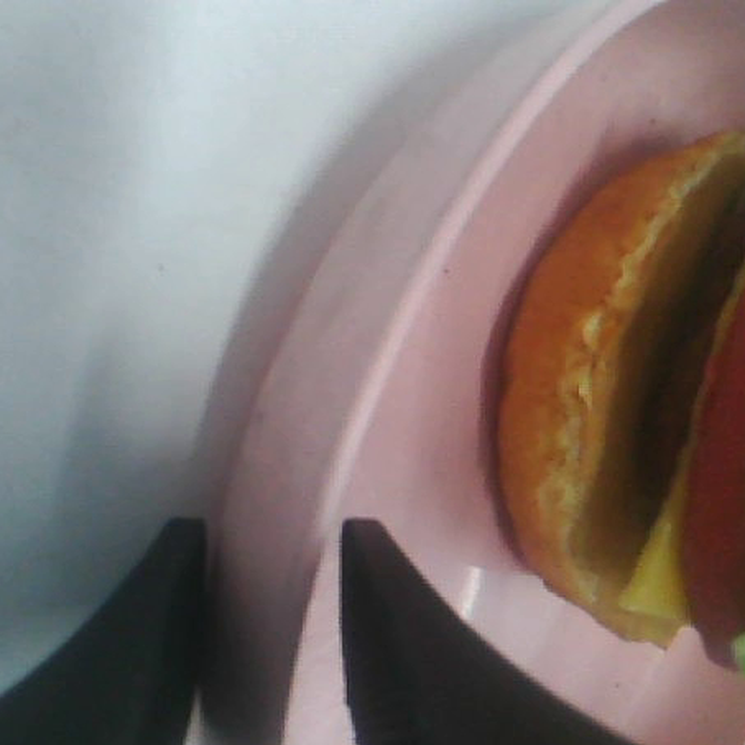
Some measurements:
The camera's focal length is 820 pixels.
Do the fingers need to come up or go down in the wrist cam's view to aim at the burger at (645, 395)?
a) down b) up
Answer: b) up
sideways move needed to align with the burger at (645, 395)?
a) 2.6 in left b) 2.6 in right
Answer: b) 2.6 in right
Would the hand remain short of the burger at (645, 395) following a 0.6 in forward move along its axis?
a) Yes b) No
Answer: a) Yes
Are the gripper and the pink plate at (407, 411) aligned to within 0.54 in?
a) No b) Yes
Answer: a) No
How far forward is the pink plate at (407, 411), measured from the fingertips along where the gripper points?
a) 1.2 in b) 1.8 in
Answer: a) 1.2 in
